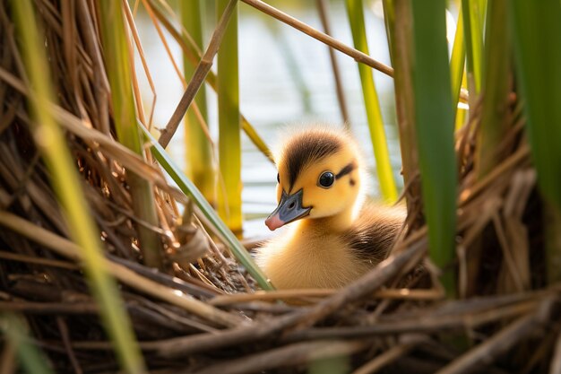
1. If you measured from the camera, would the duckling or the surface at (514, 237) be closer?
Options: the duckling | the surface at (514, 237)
the surface at (514, 237)
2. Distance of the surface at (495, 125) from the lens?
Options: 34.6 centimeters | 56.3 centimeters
34.6 centimeters
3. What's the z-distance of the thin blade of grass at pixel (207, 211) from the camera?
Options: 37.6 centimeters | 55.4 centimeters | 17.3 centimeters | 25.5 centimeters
37.6 centimeters
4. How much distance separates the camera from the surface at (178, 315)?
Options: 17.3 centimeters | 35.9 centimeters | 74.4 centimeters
35.9 centimeters
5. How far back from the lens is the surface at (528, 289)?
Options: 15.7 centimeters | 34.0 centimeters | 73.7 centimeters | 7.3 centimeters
34.0 centimeters
